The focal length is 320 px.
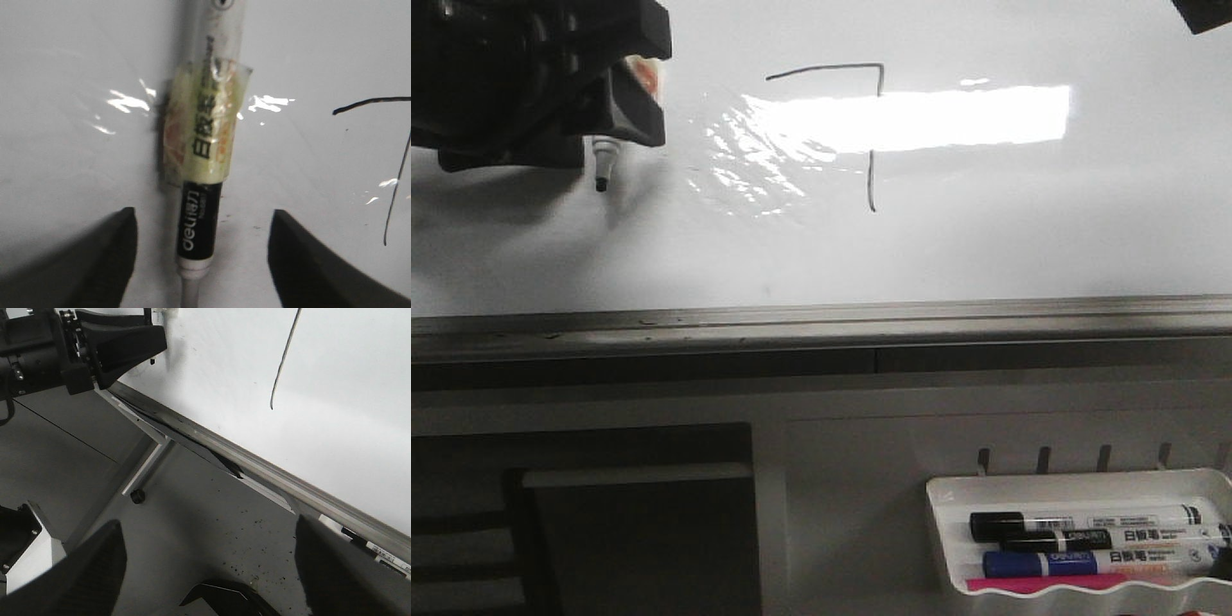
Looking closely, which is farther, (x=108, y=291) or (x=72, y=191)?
(x=72, y=191)

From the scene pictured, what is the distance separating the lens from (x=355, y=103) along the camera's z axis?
0.15 metres

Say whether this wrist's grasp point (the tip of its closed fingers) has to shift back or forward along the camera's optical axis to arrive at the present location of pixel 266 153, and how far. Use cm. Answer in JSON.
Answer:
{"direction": "forward", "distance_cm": 2.1}

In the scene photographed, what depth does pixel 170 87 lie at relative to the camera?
0.11 m

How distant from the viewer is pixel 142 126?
0.11 metres

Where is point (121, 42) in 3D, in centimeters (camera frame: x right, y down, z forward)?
(-2.8, -3.2, 10.4)

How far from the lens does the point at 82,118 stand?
10.4 cm

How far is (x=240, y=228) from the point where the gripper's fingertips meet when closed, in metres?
0.03

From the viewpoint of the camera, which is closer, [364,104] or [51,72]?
[51,72]

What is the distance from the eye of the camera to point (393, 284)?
19.9 cm

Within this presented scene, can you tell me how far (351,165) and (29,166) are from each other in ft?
0.46

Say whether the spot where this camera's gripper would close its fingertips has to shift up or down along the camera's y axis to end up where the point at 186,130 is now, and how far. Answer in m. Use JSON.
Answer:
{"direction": "up", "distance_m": 0.036}

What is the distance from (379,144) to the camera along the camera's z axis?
16.4 cm

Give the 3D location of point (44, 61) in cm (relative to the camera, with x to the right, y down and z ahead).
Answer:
(-4.9, -2.4, 9.6)

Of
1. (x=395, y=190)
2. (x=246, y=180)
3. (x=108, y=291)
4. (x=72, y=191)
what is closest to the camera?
(x=108, y=291)

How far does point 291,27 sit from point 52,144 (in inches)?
3.91

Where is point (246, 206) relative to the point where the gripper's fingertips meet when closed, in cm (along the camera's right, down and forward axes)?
(1.8, -0.4, 2.3)

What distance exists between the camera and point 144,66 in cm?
10.9

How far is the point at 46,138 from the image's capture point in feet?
0.33

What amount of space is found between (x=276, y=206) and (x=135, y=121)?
0.08 meters

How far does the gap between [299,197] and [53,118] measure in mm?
110

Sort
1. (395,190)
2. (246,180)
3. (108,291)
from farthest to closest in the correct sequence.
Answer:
(395,190) → (246,180) → (108,291)

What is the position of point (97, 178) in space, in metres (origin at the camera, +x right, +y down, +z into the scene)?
(-0.038, 0.013, 0.111)

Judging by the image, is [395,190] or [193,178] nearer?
[193,178]

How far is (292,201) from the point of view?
0.15 metres
